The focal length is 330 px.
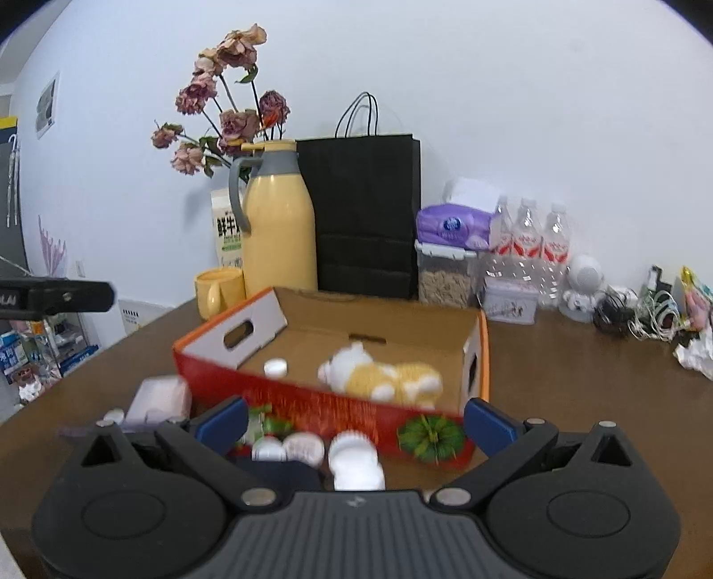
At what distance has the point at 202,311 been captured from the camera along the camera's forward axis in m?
0.575

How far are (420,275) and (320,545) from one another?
1.956ft

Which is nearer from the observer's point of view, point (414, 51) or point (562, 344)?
point (562, 344)

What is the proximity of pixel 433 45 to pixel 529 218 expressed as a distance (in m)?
0.430

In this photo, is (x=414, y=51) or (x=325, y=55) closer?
(x=414, y=51)

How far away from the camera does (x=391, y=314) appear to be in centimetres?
47.9

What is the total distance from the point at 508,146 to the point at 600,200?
232 millimetres

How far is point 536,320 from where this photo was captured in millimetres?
579

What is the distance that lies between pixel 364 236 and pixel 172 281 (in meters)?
0.754

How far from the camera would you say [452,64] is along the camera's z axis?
0.519 meters

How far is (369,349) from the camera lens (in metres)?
0.479

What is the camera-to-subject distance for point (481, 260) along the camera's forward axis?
581mm

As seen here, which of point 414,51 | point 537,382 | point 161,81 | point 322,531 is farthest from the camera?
point 161,81

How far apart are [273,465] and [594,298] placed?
68.7 centimetres

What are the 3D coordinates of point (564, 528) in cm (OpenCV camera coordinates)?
(3.6, 3.6, 4.1)

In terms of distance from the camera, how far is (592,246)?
576mm

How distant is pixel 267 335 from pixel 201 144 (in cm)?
47.4

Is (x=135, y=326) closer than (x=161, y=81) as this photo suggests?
No

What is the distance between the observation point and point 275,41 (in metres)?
0.595

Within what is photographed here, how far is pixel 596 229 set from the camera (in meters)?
0.557

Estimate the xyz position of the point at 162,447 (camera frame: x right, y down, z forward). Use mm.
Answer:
(-53, 34, 74)

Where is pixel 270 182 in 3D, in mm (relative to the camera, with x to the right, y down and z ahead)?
(-145, -232, 508)

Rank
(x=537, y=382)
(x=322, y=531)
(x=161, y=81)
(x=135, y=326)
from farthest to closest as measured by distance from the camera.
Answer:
(x=135, y=326) > (x=161, y=81) > (x=537, y=382) > (x=322, y=531)
